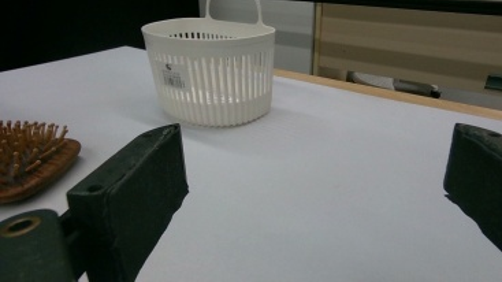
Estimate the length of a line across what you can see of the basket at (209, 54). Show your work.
True span ~ 13.8 cm
Opposite edges: (152, 69), (273, 40)
Span in pixels = sqrt((273 - 152)**2 + (69 - 40)**2) = 124 px
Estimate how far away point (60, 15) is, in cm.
126.4
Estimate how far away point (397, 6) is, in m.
1.028
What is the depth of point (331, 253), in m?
0.189
